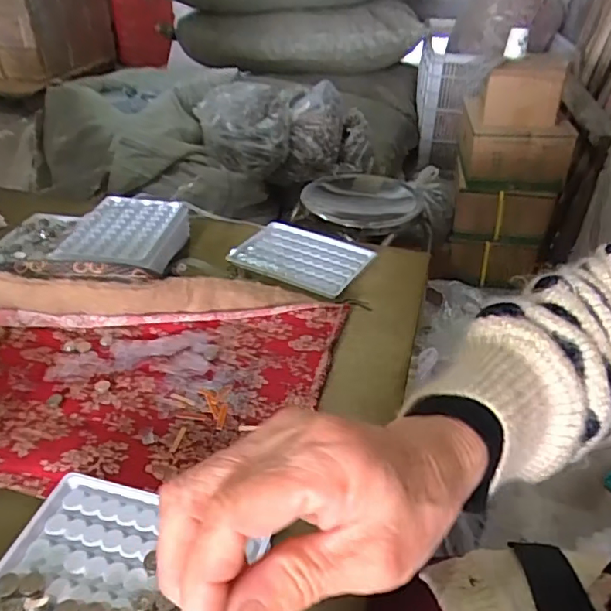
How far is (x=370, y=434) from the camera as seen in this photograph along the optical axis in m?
0.195

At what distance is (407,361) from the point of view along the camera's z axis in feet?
1.465

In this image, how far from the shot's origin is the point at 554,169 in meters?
1.649

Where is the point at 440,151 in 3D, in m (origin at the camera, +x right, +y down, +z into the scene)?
(0.633, -0.722, 2.579)

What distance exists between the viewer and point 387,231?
1.217 meters

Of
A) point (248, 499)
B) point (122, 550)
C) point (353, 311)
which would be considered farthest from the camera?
point (353, 311)

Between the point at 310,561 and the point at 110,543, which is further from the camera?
the point at 110,543

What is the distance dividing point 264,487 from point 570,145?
5.609 feet

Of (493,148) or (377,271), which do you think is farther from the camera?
(493,148)

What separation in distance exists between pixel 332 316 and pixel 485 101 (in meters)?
1.310

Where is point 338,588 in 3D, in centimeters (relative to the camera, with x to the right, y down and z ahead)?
(1.1, 9.7, 18.3)

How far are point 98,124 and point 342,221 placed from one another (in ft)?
3.086

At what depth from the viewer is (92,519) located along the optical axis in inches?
11.94

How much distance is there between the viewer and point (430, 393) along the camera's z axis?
0.271 meters

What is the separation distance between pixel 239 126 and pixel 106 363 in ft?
4.305

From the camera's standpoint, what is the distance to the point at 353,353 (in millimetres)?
454

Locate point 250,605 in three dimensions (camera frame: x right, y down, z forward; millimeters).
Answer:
(-18, 98, 174)

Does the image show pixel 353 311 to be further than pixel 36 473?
Yes

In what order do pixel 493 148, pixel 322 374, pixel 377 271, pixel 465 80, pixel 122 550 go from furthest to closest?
pixel 465 80 > pixel 493 148 > pixel 377 271 > pixel 322 374 > pixel 122 550

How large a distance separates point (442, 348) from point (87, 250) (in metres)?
1.152

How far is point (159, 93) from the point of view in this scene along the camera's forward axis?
1851mm

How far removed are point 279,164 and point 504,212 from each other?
70.0 cm

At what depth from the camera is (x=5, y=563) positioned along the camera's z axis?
27.9cm
